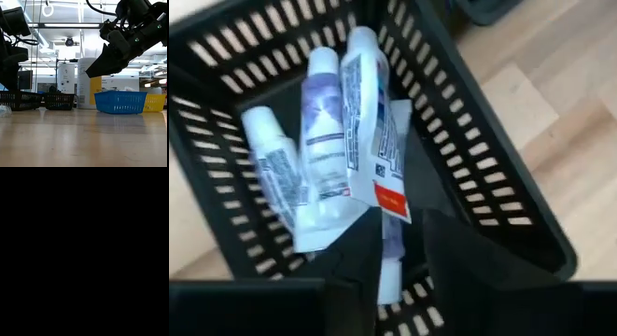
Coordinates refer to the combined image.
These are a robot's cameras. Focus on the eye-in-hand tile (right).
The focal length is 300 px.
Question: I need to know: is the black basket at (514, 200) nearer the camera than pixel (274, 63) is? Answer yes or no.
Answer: yes

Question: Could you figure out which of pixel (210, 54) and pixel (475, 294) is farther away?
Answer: Pixel (210, 54) is deeper.

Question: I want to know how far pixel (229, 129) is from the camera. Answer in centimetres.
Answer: Roughly 14.5 cm from the viewpoint.

